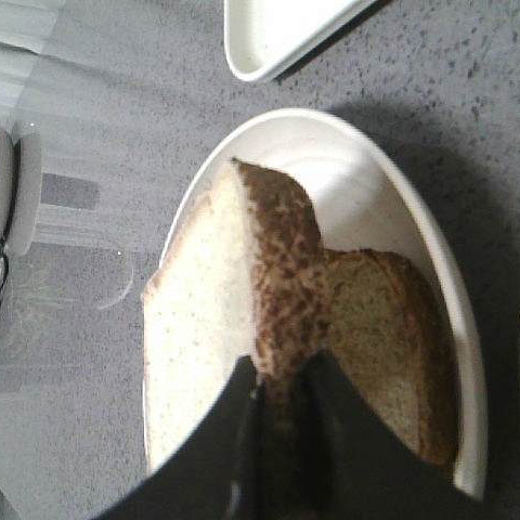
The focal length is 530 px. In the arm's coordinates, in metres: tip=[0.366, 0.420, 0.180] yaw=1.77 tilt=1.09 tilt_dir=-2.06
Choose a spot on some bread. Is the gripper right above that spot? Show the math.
Bread: pixel (387, 340)
Going straight down, the gripper lands at: (423, 389)
Offset right in the image ≈ -0.011 m
Offset up in the image ≈ 0.013 m
Image right, in the arm's axes = (cos(yaw), sin(yaw)) = (cos(1.77), sin(1.77)) = (-0.198, 0.980)
Image up, in the arm's axes = (-sin(yaw), cos(yaw)) = (-0.980, -0.198)
Move = offset right * image right + offset up * image up = -0.011 * (-0.198, 0.980) + 0.013 * (-0.980, -0.198) = (-0.011, -0.013) m
New position = tip + move = (0.366, 0.420) + (-0.011, -0.013) = (0.355, 0.407) m
Length of the move = sqrt((-0.011)^2 + (-0.013)^2) = 0.017 m
Lined up (within 0.02 m)? 0.017 < 0.02, so yes
